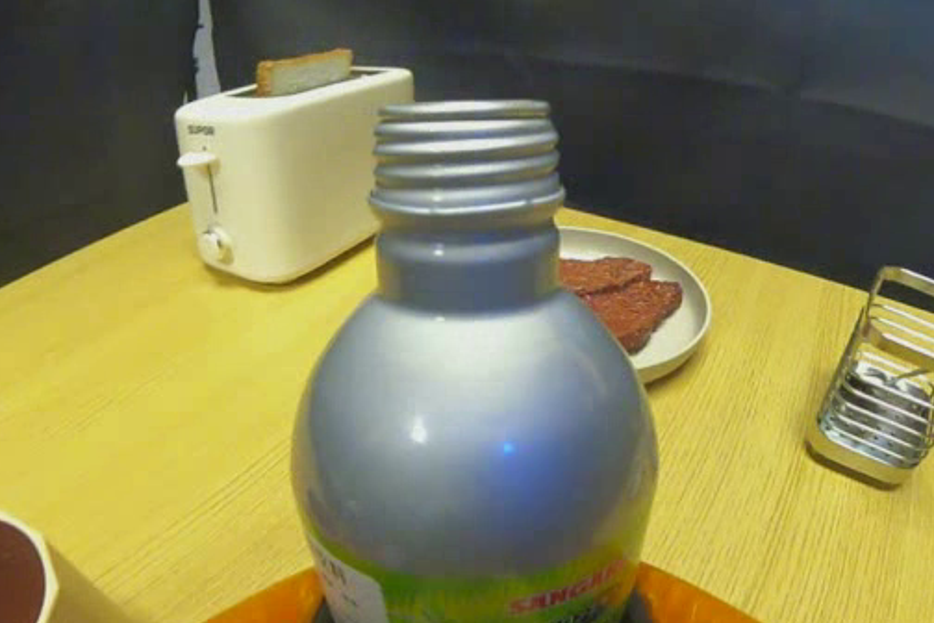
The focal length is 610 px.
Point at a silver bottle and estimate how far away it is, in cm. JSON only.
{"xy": [475, 436], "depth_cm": 7.8}
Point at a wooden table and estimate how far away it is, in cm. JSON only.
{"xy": [106, 382], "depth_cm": 34.7}
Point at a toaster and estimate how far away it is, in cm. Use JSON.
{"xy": [286, 171], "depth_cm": 42.1}
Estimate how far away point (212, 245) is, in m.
0.44
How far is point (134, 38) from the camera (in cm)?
75.7
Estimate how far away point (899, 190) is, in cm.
46.6
